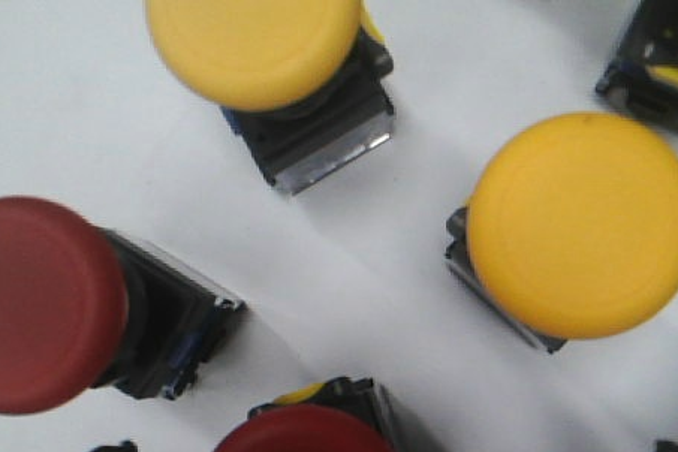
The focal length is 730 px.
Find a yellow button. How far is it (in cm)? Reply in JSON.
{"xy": [584, 216], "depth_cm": 12.1}
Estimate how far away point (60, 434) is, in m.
0.201
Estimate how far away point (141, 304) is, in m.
0.151
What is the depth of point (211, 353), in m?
0.195
